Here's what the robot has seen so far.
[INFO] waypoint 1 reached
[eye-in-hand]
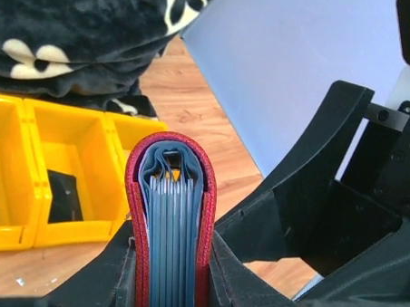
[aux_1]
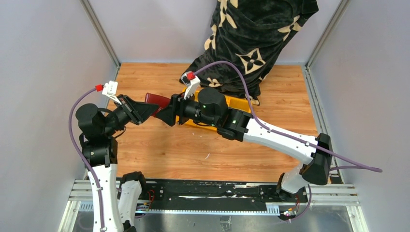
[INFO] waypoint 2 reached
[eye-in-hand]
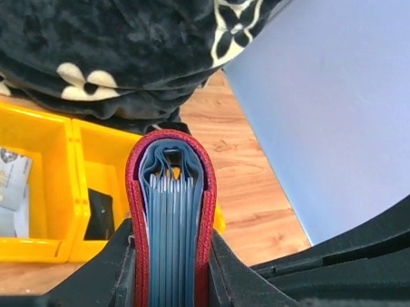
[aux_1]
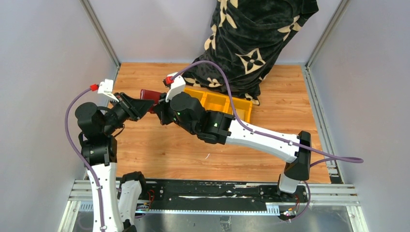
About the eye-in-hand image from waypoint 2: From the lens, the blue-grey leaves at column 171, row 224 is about 4.2 inches away.
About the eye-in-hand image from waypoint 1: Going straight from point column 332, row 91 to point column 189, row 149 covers 5.1 inches.
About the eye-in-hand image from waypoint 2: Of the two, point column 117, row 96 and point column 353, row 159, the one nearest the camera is point column 117, row 96.
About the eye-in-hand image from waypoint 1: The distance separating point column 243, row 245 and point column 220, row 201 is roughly 23.0 inches.
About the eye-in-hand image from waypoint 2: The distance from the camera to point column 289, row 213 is 35.8 inches.
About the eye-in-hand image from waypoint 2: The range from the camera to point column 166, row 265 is 4.2 inches.
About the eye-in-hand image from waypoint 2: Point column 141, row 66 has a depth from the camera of 21.2 inches.
